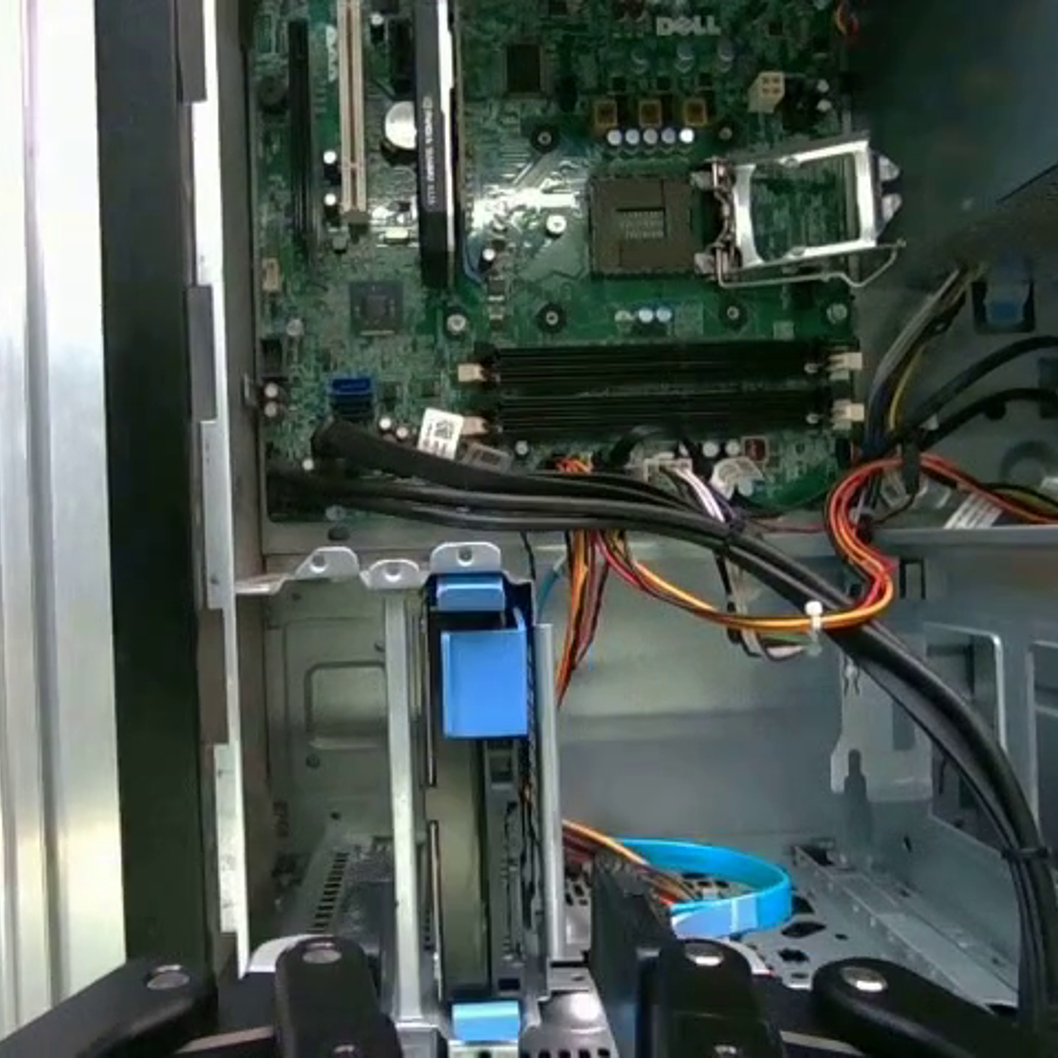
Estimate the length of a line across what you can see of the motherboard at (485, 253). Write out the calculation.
Physical size ≈ 22.0 cm
Edges: (256, 253), (810, 253)
Apparent size = 810 − 256 = 554 px
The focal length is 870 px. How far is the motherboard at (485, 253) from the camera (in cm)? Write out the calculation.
Distance = focal length × physical size / apparent size = 870 × 22.0 / 554 = 34.5 cm
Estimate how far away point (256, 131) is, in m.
0.355
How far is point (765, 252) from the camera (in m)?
0.355
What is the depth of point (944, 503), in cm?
32.9
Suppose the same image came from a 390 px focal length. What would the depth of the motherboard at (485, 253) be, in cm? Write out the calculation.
Distance = focal length × physical size / apparent size = 390 × 22.0 / 554 = 15.5 cm
